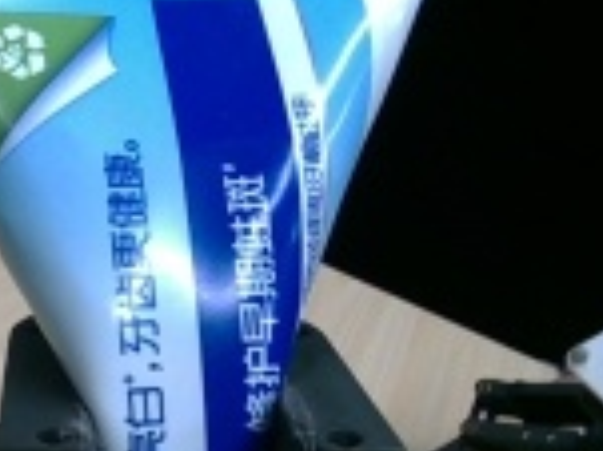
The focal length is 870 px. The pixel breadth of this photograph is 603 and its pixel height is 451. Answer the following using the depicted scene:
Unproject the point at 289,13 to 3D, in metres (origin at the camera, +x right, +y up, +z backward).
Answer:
(-0.002, 0.022, -0.094)

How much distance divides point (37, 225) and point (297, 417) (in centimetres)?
3.1

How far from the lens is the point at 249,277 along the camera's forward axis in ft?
0.283

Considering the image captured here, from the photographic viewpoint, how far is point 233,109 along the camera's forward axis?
0.089m

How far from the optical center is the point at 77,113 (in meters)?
0.084

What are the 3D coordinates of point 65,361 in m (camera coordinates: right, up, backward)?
(-0.023, -0.013, -0.083)

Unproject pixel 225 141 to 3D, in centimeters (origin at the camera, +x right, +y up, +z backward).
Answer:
(-0.8, 0.8, -8.7)

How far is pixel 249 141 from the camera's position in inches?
3.48

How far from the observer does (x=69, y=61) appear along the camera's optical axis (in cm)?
8.5

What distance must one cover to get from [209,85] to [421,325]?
20.30 inches

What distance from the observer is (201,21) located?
0.090m

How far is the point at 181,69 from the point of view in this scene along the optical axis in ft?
0.289

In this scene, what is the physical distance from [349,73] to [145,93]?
0.022m

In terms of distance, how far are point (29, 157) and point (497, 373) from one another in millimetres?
518

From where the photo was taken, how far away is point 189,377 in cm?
8.3

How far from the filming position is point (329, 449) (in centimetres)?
7.7

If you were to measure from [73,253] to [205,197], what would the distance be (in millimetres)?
14
